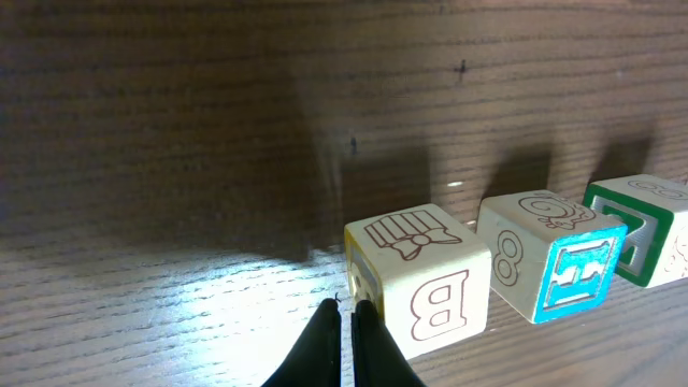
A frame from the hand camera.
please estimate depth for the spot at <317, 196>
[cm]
10.1
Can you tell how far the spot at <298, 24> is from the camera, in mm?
83
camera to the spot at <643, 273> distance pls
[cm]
12.0
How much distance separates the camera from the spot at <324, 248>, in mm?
108
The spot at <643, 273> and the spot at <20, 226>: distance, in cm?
18.4
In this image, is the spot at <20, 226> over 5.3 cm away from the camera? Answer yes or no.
Yes
